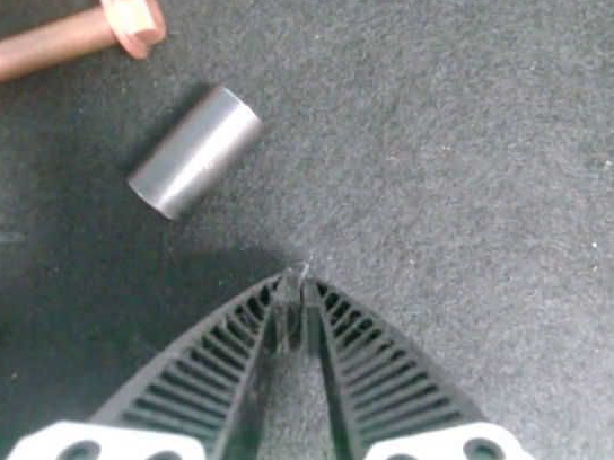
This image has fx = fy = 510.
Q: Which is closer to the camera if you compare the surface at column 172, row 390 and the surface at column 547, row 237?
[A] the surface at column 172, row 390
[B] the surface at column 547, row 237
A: [A] the surface at column 172, row 390
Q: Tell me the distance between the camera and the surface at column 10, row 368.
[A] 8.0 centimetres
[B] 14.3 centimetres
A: [B] 14.3 centimetres
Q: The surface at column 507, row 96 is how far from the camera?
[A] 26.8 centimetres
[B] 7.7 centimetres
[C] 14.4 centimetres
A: [C] 14.4 centimetres
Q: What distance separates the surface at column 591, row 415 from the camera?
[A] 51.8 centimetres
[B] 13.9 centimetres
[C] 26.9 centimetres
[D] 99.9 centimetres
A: [B] 13.9 centimetres
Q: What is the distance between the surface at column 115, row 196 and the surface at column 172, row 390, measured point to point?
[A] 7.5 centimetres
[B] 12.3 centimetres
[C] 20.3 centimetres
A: [A] 7.5 centimetres
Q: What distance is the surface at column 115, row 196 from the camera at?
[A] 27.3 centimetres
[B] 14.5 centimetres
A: [B] 14.5 centimetres
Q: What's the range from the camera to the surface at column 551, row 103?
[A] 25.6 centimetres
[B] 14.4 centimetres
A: [B] 14.4 centimetres
